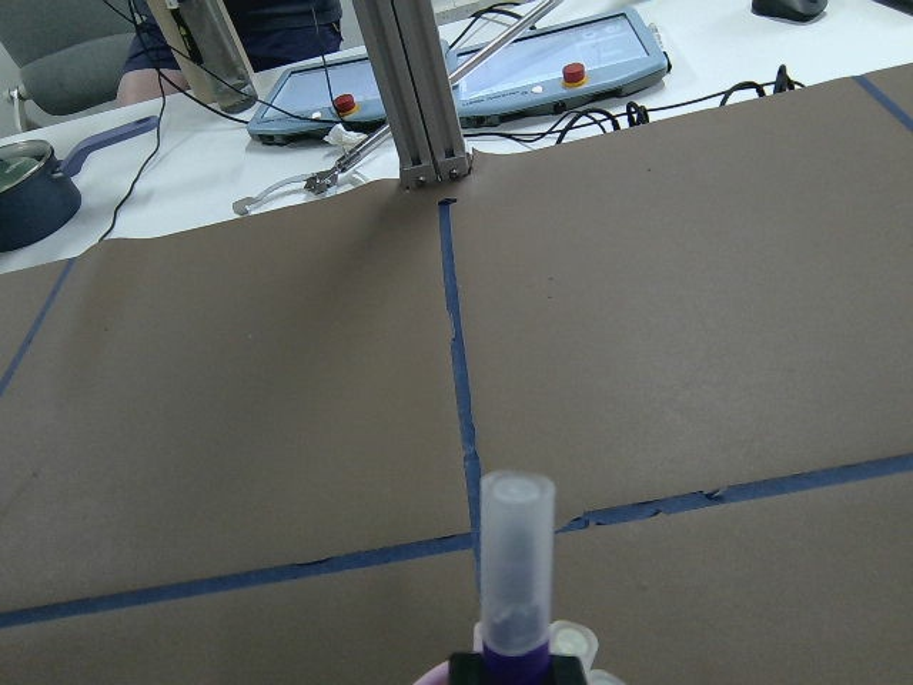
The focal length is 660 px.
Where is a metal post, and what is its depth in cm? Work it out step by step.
Location: (415, 86)
Edge pixels: (381, 96), (447, 78)
Apparent size = sqrt((447 - 381)**2 + (96 - 78)**2) = 68 px
Actual size ~ 5.9 cm
Distance from the camera = focal length * actual size / apparent size = 660 * 5.9 / 68 = 57.3 cm
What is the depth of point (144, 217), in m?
0.944
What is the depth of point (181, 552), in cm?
41.0
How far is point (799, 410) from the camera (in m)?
0.386
